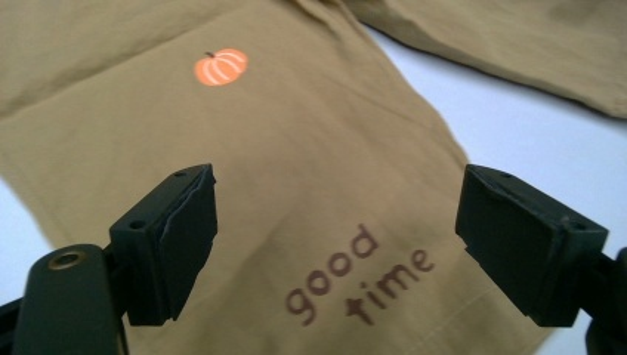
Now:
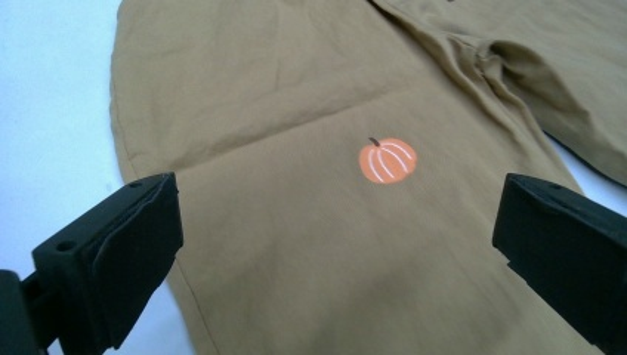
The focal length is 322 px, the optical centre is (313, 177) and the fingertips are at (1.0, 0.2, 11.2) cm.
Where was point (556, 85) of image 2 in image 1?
out of view
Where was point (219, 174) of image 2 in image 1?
[62, 105]
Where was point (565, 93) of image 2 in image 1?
out of view
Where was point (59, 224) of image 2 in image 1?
out of view
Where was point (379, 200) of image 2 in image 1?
[215, 98]
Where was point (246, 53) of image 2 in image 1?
[79, 1]
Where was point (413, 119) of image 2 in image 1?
[245, 30]
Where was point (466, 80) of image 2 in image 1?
out of view
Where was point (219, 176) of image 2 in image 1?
[62, 107]
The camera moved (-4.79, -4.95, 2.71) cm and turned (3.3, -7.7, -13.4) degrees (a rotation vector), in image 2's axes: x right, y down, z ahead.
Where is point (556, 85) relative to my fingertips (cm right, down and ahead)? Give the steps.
Match in image 1: out of view, so can't triangulate
Estimated depth ≈ 16.9 cm
Right of the camera ≈ 12.9 cm
Down from the camera ≈ -4.9 cm
From the fingertips = (right, down, depth) - fingertips = (12.9, -4.9, 16.9) - (1.0, 0.2, 11.2) = (11.9, -5.1, 5.7) cm
Between the fingers? no
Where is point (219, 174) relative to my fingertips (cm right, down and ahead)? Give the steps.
Match in image 1: (62, 105)
Lens distortion: small
Without the rotation = (62, 105) rotated by (-3.3, 7.7, 13.4) degrees = (146, 83)
Shift in y = 83 - 174 = -91 px
Pixels from centre = 83 - 177 = -94 px
Depth = (focal length · move down - pixels from centre · move ahead) / shift = (322 · (-4.95) - (-94) · 2.71) / (-91) = (-1593.9 - (-254.74)) / (-91) = -1339.16 / (-91) = 14.7 cm
Right of the camera = (x - centre x) · depth / focal length = (219 - 313) · 14.7 / 322 = -4.3 cm
Down from the camera = (y - centre y) · depth / focal length = (174 - 177) · 14.7 / 322 = -0.1 cm
From the fingertips = (right, down, depth) - fingertips = (-4.3, -0.1, 14.7) - (1.0, 0.2, 11.2) = (-5.3, -0.3, 3.5) cm
Between the fingers? no
